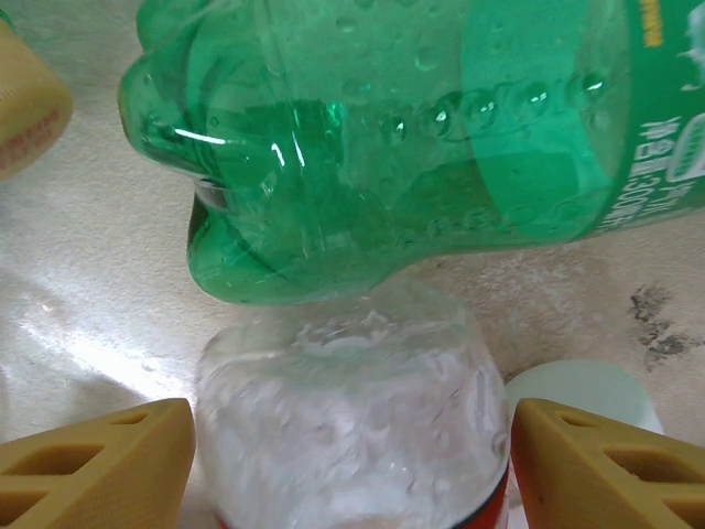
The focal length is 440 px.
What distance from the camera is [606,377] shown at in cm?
11.4

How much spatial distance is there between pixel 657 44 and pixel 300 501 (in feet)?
0.294

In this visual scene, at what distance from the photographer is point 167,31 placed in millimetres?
65

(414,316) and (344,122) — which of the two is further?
(414,316)

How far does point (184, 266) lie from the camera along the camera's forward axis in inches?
4.67

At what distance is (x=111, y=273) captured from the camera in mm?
117

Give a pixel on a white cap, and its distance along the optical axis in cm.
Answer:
[584,397], 11.2 cm

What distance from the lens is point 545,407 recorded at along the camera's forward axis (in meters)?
0.085

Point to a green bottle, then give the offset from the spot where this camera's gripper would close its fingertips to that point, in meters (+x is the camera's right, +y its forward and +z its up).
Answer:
[419, 143], offset (0.009, -0.031, 0.051)

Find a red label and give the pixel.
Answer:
[491, 515]

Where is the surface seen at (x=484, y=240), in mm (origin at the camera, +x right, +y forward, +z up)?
(23, 76, 4)

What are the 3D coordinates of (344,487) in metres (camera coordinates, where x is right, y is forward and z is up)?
(-0.001, 0.078, -0.041)

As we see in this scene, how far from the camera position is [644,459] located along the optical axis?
0.233 ft

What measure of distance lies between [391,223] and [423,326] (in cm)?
3.2

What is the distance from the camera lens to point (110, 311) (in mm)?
120

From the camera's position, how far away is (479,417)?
8.4cm

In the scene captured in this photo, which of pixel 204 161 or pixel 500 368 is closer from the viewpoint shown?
pixel 204 161

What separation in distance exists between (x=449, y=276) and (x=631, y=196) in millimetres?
63

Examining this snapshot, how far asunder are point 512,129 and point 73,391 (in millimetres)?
134

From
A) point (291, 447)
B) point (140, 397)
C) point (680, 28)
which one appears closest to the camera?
point (680, 28)
